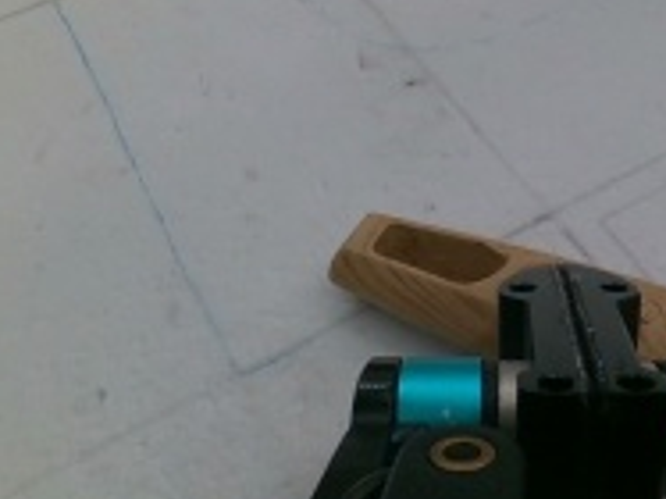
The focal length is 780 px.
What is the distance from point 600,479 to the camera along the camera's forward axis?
71mm

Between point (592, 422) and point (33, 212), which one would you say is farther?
point (33, 212)

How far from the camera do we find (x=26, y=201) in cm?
16.9

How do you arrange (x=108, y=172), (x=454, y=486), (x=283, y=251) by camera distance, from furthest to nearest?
(x=108, y=172)
(x=283, y=251)
(x=454, y=486)

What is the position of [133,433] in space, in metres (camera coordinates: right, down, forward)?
(-0.031, 0.030, 0.132)

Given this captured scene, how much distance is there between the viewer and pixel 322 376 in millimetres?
131

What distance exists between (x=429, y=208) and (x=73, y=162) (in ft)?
0.248

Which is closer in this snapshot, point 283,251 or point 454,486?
point 454,486

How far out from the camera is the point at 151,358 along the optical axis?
140 millimetres

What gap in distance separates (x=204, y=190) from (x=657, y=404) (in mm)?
111

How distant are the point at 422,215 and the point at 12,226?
3.16 inches

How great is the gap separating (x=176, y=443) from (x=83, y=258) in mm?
46

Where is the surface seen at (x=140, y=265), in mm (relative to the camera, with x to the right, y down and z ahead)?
(-34, 3, 153)

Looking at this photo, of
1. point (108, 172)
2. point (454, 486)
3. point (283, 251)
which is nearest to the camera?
point (454, 486)

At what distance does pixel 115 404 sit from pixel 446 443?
3.24 inches

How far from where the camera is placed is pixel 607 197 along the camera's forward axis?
14.2 centimetres

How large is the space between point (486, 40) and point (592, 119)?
0.112ft

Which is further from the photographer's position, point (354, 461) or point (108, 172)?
point (108, 172)

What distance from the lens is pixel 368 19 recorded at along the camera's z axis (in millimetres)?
187

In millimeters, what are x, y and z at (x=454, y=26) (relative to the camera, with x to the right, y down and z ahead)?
(28, -51, 180)

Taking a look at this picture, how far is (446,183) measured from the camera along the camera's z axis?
0.151m

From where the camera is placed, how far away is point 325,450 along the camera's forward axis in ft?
0.403

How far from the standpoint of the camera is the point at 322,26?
18.8 centimetres
